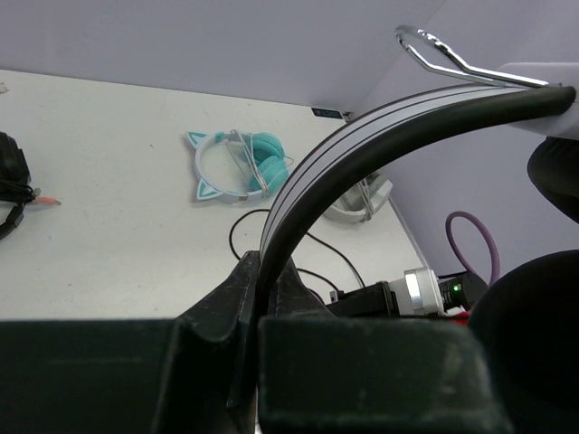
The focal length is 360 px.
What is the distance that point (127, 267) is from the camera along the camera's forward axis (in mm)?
561

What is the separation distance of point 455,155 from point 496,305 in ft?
2.590

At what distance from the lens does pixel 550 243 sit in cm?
71.9

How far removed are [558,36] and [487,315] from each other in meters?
0.780

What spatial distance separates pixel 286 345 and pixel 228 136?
77.2 cm

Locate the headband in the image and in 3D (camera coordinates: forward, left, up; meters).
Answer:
(362, 148), at (0.091, -0.020, 0.018)

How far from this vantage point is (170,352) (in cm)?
4.1

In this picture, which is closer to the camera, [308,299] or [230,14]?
[308,299]

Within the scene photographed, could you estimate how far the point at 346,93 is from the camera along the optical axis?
1036 millimetres

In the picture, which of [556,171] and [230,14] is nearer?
[556,171]

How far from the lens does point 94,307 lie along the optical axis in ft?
1.676

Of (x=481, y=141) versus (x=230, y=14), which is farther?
(x=481, y=141)

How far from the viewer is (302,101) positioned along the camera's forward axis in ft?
3.286

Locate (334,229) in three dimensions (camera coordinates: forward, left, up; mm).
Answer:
(812, -117, -20)

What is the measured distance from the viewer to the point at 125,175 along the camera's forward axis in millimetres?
642

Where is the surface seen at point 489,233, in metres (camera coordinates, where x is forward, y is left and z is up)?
(0.816, -0.479, -0.031)

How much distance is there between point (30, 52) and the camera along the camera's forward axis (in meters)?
0.634

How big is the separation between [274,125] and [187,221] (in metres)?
0.386
